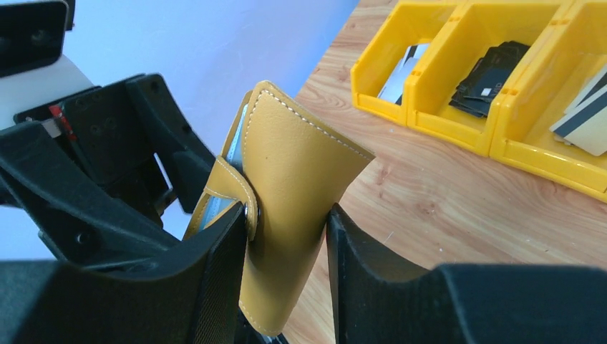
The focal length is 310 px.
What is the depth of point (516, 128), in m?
0.334
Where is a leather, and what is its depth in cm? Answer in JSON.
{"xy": [304, 161], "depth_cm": 11.1}
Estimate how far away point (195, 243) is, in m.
0.093
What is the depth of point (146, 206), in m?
0.201
